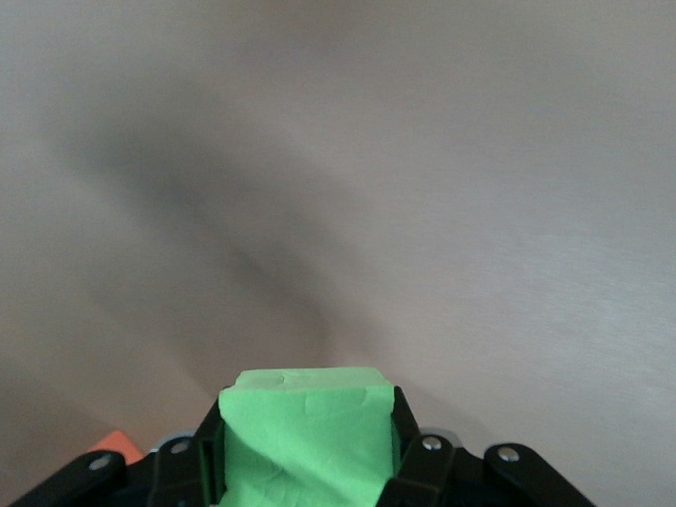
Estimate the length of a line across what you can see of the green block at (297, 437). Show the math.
Real span: about 5.3 cm
Opposite edges: (225, 437), (391, 437)
Span in the image = 391 - 225 = 166 px
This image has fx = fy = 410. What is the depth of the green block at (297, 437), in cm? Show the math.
Distance = focal length * real span / span in the image = 410 * 5.3 / 166 = 13.1 cm
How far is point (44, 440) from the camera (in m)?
0.269
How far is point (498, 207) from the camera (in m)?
0.221
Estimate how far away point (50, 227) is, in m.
0.261
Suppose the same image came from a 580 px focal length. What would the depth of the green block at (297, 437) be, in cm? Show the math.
Distance = focal length * real span / span in the image = 580 * 5.3 / 166 = 18.5 cm
